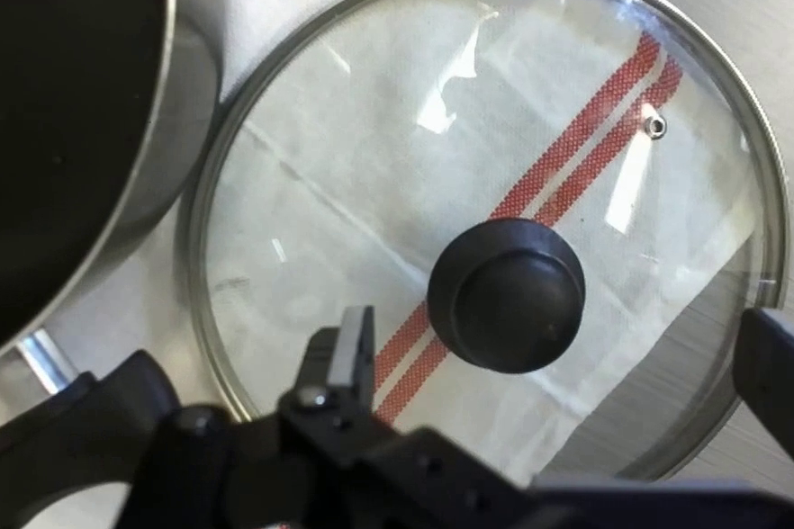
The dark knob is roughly 5.5 cm across.
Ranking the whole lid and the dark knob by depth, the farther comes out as the whole lid.
